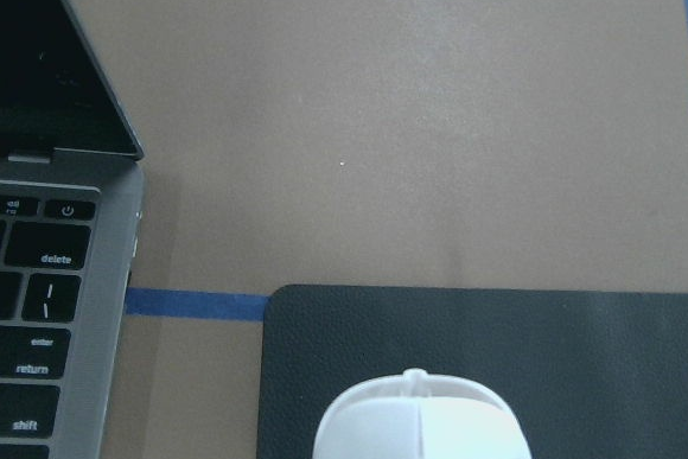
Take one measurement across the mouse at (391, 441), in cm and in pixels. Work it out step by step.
True span ≈ 5.7 cm
Opposite edges: (314, 441), (526, 441)
Span in pixels = 526 - 314 = 212 px
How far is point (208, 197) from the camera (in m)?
0.214
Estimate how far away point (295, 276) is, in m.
0.210
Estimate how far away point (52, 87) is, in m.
0.168
